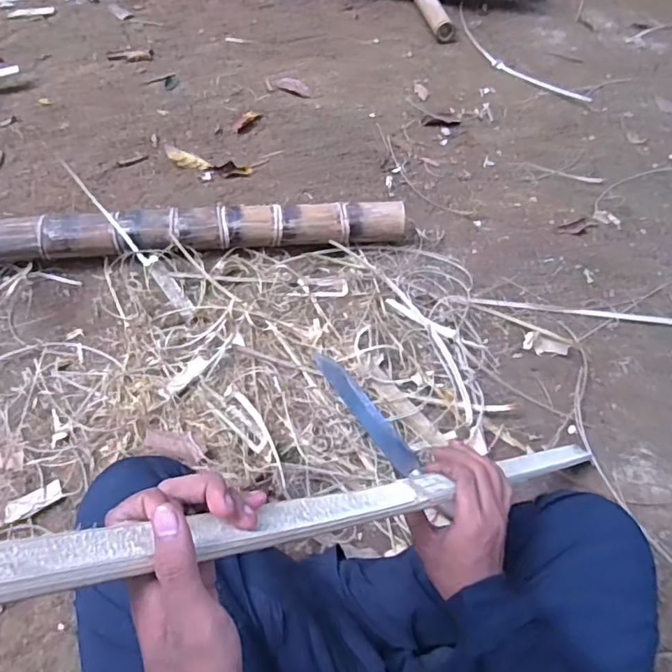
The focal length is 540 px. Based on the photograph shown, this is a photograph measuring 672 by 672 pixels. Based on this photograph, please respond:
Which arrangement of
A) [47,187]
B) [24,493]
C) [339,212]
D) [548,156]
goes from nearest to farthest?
[24,493], [339,212], [47,187], [548,156]

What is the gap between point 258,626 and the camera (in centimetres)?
57.9

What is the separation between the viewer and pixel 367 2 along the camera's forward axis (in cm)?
166.0

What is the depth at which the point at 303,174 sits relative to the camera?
3.803 ft

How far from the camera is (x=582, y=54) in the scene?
5.065 feet

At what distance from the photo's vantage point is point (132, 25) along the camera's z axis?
1530 millimetres

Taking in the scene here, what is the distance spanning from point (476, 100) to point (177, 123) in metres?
0.77

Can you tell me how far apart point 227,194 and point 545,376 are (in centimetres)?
70.9

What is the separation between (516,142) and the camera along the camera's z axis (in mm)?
1276

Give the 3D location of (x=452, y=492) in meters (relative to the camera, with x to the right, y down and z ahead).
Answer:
(0.108, 0.142, 0.534)

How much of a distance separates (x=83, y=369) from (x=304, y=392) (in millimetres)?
379

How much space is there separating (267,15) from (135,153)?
799 mm

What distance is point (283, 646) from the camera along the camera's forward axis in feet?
1.91

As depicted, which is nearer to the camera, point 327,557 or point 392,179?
point 327,557

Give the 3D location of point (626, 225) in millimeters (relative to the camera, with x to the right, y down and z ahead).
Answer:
(610, -240, 1136)

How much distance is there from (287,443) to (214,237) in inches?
15.66

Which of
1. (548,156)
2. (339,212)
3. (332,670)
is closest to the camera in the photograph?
(332,670)

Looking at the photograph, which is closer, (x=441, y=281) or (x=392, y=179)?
(x=441, y=281)

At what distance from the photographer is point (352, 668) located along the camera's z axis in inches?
24.02

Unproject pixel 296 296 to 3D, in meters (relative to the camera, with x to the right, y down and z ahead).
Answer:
(-0.072, -0.078, 0.978)

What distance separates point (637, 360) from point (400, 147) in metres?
0.68

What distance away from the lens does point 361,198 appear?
112.8 cm

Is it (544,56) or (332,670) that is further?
(544,56)
